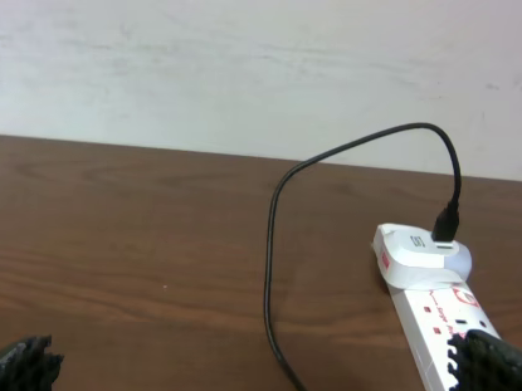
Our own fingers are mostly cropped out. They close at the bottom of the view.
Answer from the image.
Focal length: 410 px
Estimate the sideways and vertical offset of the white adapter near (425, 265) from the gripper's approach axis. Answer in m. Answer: Right 0.142 metres / down 0.093 metres.
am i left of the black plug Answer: Yep.
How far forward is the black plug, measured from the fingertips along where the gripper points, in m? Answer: About 0.236 metres.
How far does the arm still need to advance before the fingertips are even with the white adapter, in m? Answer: About 0.209 metres.
